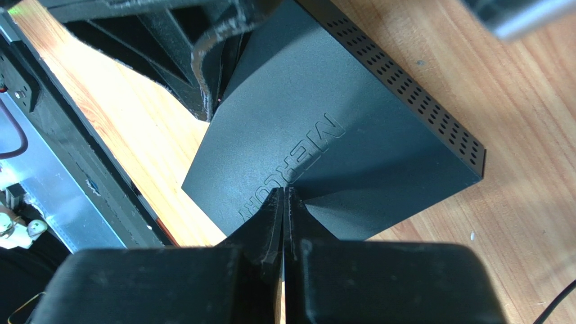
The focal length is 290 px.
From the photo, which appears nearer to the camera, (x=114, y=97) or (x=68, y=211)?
(x=114, y=97)

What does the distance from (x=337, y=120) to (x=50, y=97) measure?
371mm

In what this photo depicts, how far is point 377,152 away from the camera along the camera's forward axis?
0.373 feet

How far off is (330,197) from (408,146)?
45 millimetres

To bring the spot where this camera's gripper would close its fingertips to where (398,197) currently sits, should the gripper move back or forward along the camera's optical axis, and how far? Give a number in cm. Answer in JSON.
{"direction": "back", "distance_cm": 3.2}

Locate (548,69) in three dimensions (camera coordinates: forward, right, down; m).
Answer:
(0.094, 0.086, -0.030)

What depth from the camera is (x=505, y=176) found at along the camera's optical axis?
4.53 inches

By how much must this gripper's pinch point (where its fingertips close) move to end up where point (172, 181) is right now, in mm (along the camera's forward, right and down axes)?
(122, -104, 2)

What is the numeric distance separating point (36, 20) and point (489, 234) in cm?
39.1

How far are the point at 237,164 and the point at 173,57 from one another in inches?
2.54

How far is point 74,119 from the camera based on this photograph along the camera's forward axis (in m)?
0.335

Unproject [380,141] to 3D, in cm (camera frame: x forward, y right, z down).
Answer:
(11.1, 3.7, -0.7)

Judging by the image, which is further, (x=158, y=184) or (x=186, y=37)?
(x=158, y=184)

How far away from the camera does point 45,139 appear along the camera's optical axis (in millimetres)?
408

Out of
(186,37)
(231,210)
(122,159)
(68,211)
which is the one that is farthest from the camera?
(68,211)

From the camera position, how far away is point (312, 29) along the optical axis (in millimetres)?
104

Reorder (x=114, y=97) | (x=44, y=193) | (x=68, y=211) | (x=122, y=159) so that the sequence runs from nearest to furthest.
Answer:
(x=114, y=97), (x=122, y=159), (x=68, y=211), (x=44, y=193)

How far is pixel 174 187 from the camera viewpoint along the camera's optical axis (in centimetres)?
27.5

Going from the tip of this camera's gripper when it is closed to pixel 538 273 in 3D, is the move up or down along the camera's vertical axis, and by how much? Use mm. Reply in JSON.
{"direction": "down", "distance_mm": 32}

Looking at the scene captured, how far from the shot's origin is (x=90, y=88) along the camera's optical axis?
0.275 m

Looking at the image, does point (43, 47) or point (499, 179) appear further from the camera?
point (43, 47)

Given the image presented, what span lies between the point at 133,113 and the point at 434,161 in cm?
24.1

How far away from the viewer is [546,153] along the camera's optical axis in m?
0.104

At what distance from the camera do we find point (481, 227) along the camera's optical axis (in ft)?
0.427

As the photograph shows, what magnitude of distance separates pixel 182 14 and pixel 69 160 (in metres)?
0.409

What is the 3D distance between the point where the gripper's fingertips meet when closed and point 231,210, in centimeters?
5.1

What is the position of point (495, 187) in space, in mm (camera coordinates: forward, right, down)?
(119, 88, 11)
